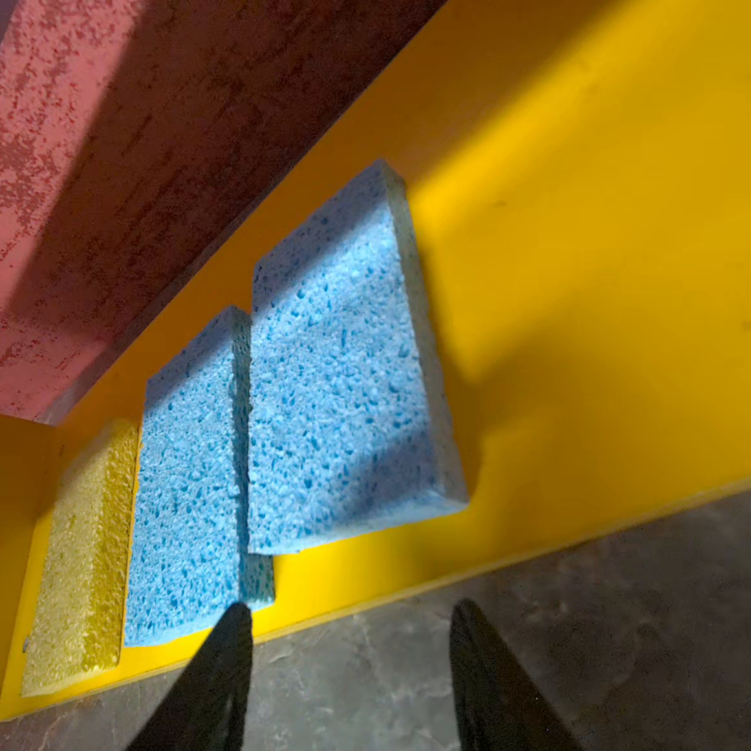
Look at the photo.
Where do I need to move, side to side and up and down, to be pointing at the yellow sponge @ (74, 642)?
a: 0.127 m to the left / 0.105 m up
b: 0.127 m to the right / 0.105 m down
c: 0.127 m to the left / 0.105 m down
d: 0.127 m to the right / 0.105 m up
c
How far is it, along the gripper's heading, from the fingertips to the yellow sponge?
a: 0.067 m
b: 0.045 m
a
